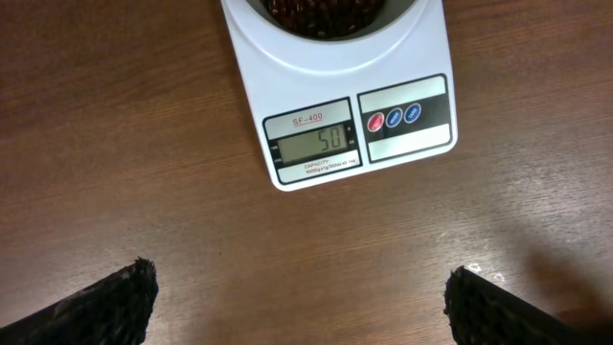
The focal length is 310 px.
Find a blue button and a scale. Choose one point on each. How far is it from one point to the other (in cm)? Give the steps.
Blue button: pixel (414, 110), depth ≈ 23.8 cm
Scale: pixel (351, 97), depth ≈ 23.3 cm
Difference in the image plane ≈ 4.9 cm
Depth difference = 23.8 - 23.3 = 0.5 cm
Total distance = sqrt(difference in the image plane^2 + depth difference^2) = sqrt(4.9^2 + 0.5^2) = 4.9 cm
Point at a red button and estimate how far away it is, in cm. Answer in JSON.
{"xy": [377, 119], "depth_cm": 23.9}
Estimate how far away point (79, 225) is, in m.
0.271
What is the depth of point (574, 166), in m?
0.269
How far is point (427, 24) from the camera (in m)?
0.223
